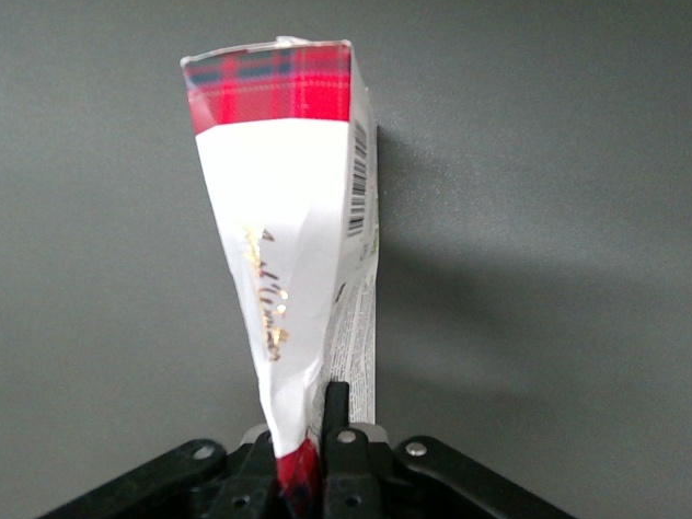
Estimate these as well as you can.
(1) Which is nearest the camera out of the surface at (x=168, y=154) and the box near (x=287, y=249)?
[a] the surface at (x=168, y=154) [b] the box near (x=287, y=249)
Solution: [b]
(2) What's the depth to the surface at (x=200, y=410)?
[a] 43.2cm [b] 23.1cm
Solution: [b]
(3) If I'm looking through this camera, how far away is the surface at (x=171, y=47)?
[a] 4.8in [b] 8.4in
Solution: [b]
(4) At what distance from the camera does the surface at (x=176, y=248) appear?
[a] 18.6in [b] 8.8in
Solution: [b]
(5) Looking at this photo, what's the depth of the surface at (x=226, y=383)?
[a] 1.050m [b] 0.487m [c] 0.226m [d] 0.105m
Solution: [c]
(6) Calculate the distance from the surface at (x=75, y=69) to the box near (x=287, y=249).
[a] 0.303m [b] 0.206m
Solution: [b]
